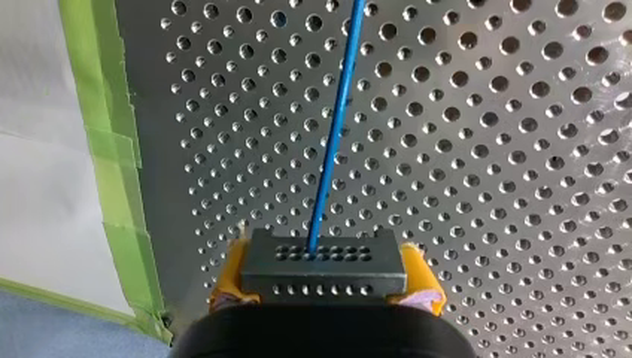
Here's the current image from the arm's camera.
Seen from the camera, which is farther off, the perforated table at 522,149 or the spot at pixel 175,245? The spot at pixel 175,245
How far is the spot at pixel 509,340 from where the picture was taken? 13.2 inches
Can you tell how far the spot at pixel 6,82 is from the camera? 13.1 inches
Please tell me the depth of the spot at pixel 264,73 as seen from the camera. 10.6 inches
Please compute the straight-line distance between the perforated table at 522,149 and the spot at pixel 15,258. 19.1 inches
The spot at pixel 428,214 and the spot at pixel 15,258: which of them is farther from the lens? The spot at pixel 15,258
